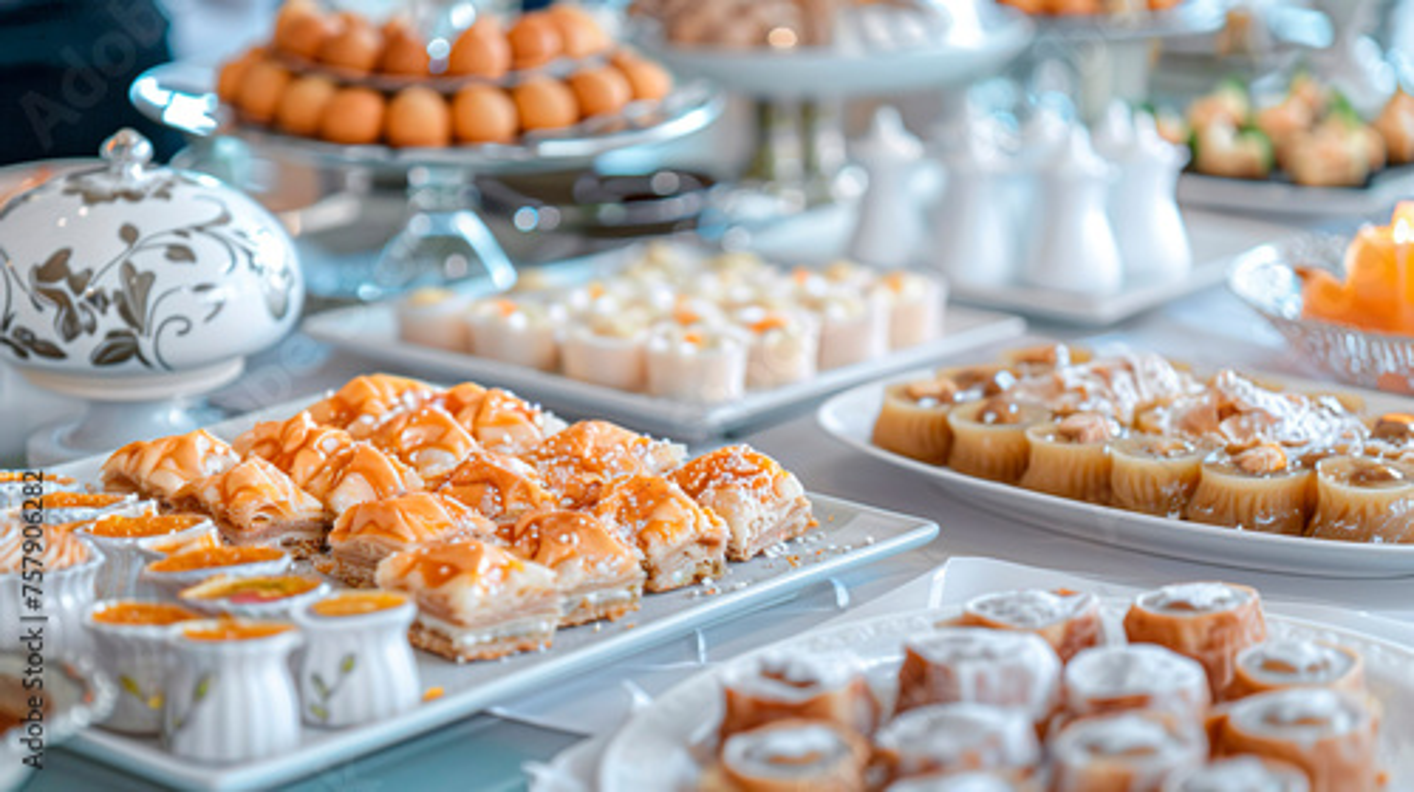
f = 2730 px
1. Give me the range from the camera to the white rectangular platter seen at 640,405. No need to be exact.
Around 45 inches.
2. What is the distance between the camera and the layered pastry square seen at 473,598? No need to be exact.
Around 33 inches.
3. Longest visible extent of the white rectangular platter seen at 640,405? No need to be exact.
Around 12 inches.
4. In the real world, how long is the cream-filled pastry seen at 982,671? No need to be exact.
Around 2 inches.
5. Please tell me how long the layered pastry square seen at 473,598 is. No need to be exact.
Around 2 inches.
